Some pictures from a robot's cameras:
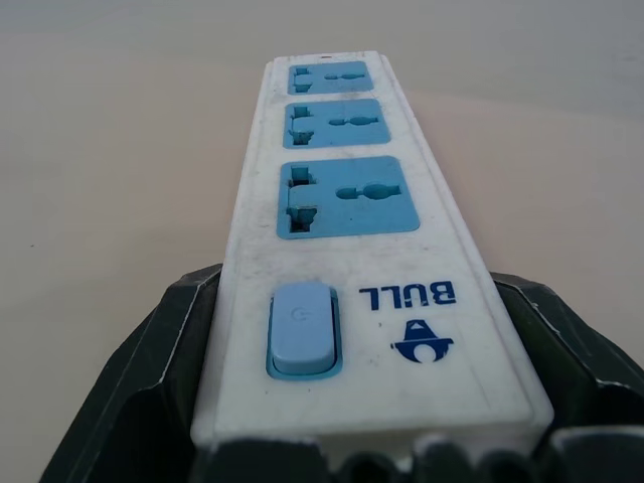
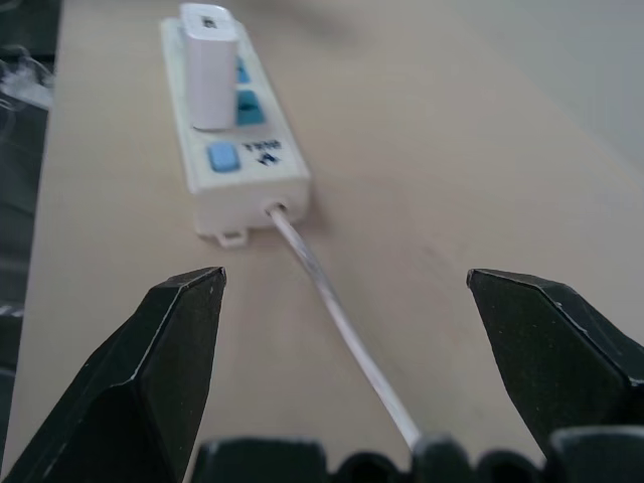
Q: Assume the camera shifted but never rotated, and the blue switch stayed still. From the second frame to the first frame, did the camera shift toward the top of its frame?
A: Yes
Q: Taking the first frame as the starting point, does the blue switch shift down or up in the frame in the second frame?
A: Up
